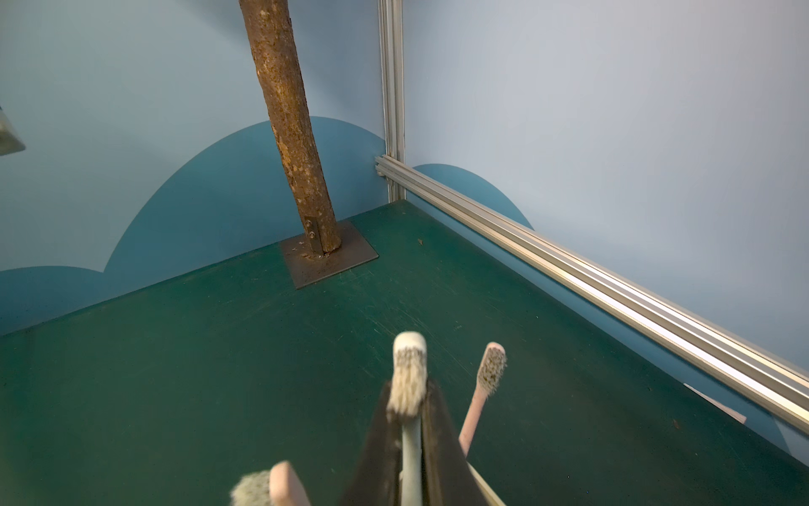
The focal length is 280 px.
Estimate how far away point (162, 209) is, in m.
0.458
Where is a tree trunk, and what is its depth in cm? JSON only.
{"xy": [268, 22], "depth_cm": 32.5}
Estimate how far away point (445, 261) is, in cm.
50.1
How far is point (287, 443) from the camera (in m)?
0.273
